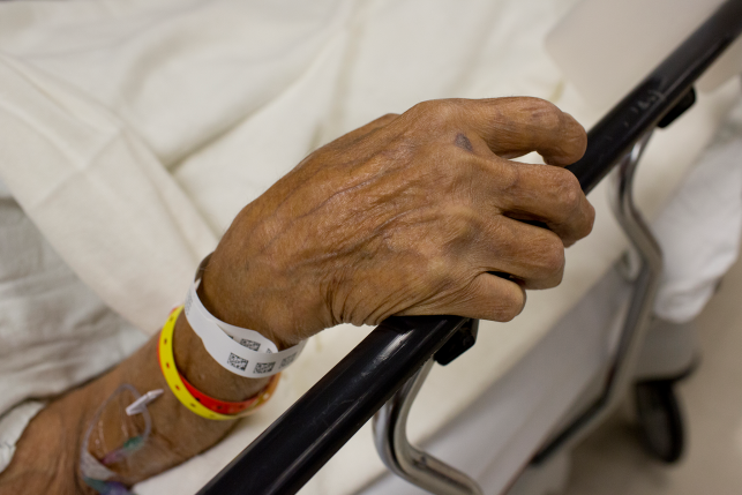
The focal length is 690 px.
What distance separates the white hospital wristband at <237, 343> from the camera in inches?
11.6
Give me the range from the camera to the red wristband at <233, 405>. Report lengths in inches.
13.4
